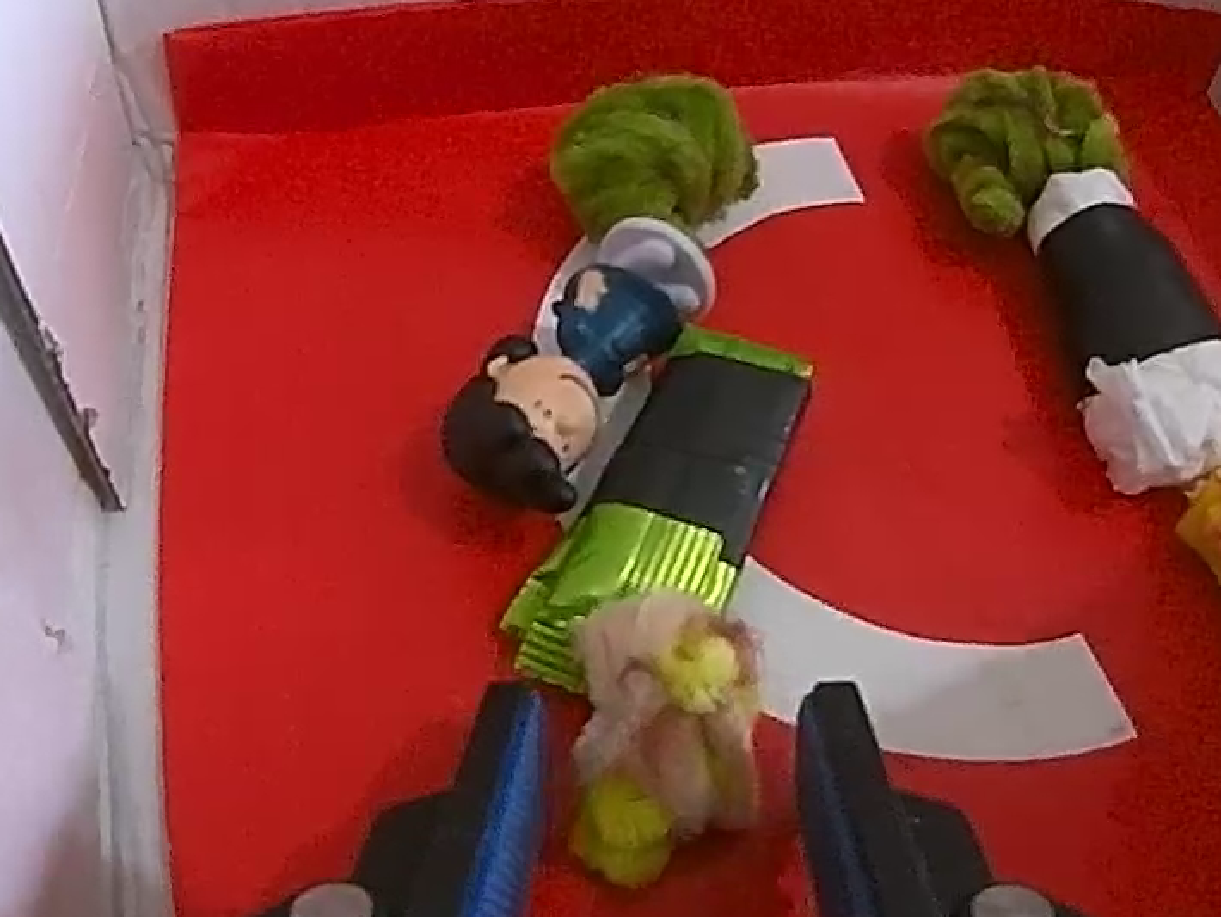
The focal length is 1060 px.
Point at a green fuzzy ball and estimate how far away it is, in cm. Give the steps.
Pixel: (662, 141)
Endpoints: (552, 177), (750, 140)
Span in pixels = √((750 − 552)² + (177 − 140)²) = 201 px
Actual span ≈ 3.5 cm
Distance from the camera = focal length × actual span / span in pixels = 1060 × 3.5 / 201 = 18.5 cm
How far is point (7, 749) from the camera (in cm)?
9.3
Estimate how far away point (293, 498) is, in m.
0.151
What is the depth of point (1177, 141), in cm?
23.4
